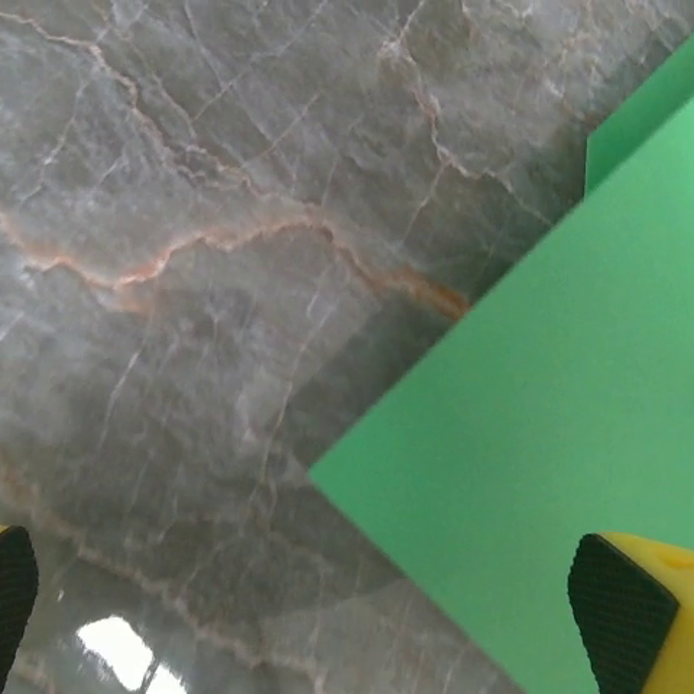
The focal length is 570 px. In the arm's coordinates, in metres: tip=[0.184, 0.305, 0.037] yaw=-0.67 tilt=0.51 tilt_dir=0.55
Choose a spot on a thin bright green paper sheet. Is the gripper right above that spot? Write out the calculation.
Thin bright green paper sheet: pixel (635, 122)
Spot straight below the gripper: (282, 514)
Gap right in the picture ≈ 0.078 m
Gap up in the picture ≈ 0.085 m
Picture right, in the arm's axes = (cos(yaw), sin(yaw)) = (cos(-0.67), sin(-0.67)) = (0.784, -0.621)
Picture up, in the arm's axes = (-sin(yaw), cos(yaw)) = (0.621, 0.784)
Move = gap right × picture right + gap up × picture up = 0.078 × (0.784, -0.621) + 0.085 × (0.621, 0.784) = (0.114, 0.018) m
Target = tip + move = (0.184, 0.305) + (0.114, 0.018) = (0.298, 0.323) m
Length of the move = √(0.114² + 0.018²) = 0.115 m
Lined up (within 0.02 m)? 0.115 ≥ 0.02, so no
